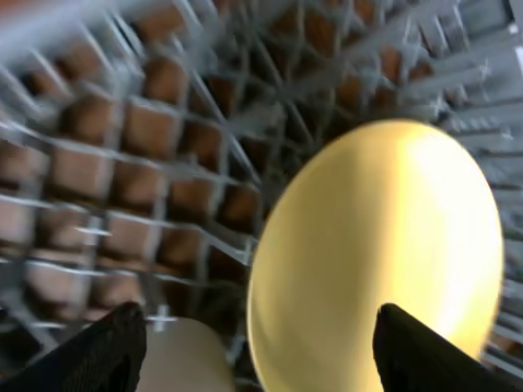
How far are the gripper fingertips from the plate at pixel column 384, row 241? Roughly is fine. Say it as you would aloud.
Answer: One hundred sixty-two millimetres
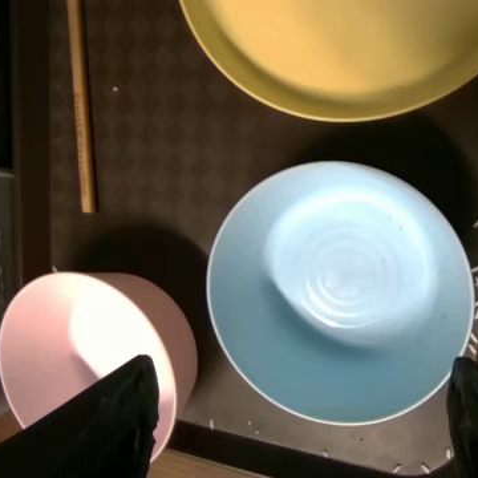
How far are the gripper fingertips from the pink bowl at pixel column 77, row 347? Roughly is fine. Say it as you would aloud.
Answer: Two hundred fifty millimetres
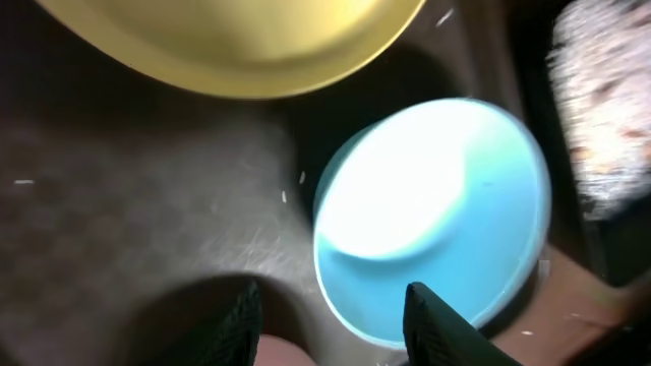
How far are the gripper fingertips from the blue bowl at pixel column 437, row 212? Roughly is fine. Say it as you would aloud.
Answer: One hundred twenty-nine millimetres
